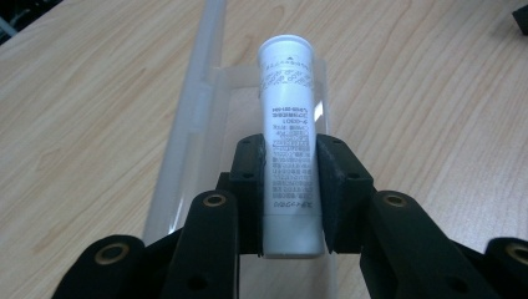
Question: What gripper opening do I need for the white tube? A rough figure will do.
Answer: 2 centimetres

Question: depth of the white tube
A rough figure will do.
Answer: 10 centimetres

